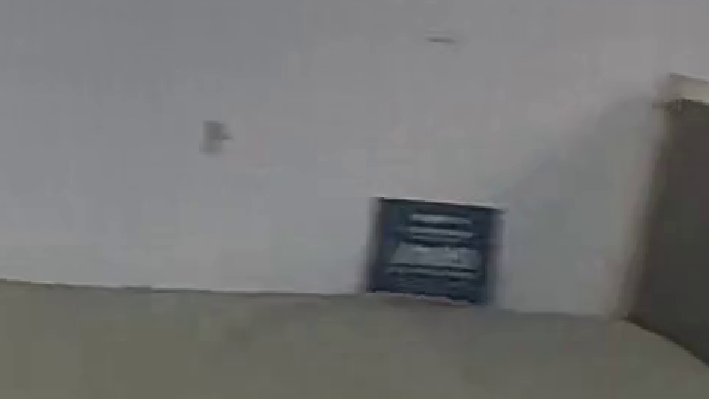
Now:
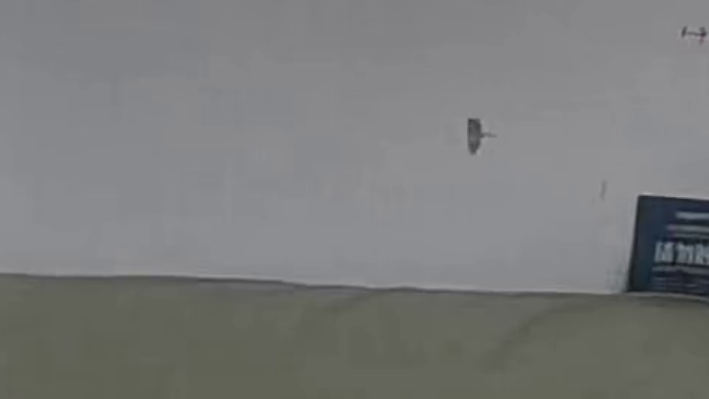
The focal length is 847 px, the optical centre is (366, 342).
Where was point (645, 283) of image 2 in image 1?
[383, 283]
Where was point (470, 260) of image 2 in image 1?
[213, 262]
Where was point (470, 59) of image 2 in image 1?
[216, 62]
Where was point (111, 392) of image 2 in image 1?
out of view
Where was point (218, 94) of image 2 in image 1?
out of view
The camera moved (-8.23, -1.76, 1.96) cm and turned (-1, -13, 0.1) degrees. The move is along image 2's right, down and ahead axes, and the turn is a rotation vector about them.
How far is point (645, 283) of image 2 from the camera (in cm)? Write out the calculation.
In image 1: (383, 283)
Lens distortion: too large to triangulate
Depth by eye: about 108.9 cm
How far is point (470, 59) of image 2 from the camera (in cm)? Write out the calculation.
In image 1: (216, 62)
Lens distortion: too large to triangulate
Depth by eye: about 98.1 cm
